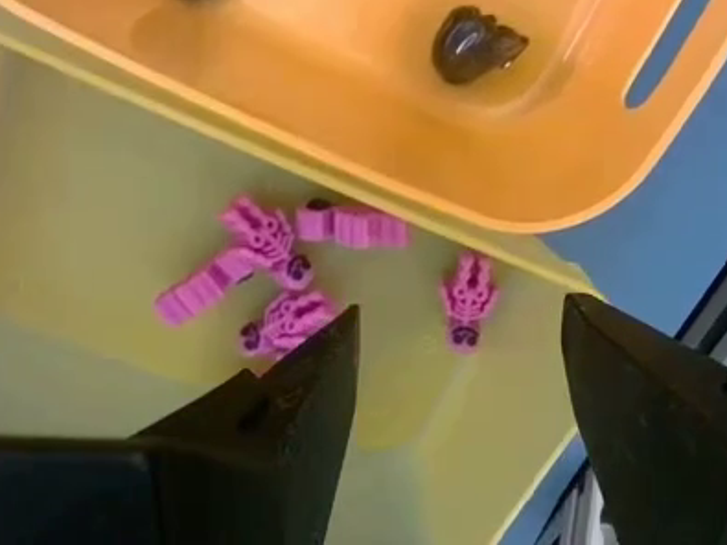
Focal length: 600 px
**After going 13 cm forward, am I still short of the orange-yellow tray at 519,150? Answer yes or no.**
no

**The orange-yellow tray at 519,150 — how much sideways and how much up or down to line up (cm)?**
right 2.5 cm, then up 1.7 cm

